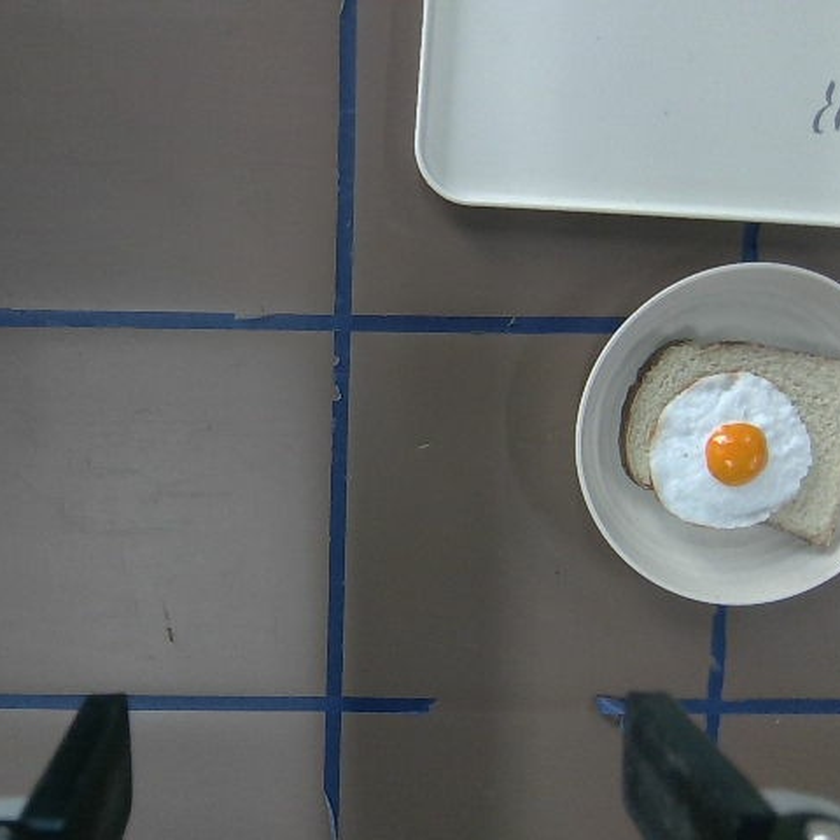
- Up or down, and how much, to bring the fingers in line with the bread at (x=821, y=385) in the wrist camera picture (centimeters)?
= 4.6 up
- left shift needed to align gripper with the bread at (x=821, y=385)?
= No.
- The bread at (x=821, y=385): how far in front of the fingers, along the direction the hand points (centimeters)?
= 31.6
